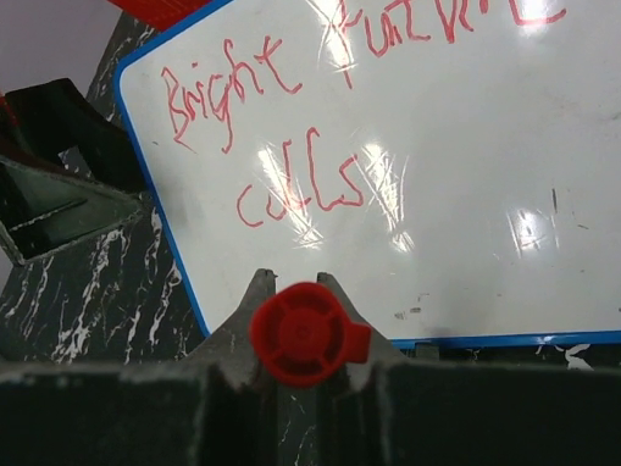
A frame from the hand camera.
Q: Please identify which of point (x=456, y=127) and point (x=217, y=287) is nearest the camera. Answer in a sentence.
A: In this photo, of point (x=456, y=127) and point (x=217, y=287), the one closer to the camera is point (x=456, y=127).
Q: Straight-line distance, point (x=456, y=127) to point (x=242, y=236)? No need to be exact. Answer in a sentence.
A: The Euclidean distance from point (x=456, y=127) to point (x=242, y=236) measures 15 cm.
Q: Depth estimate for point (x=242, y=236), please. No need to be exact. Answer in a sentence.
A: Looking through the camera, point (x=242, y=236) is about 30 cm away.
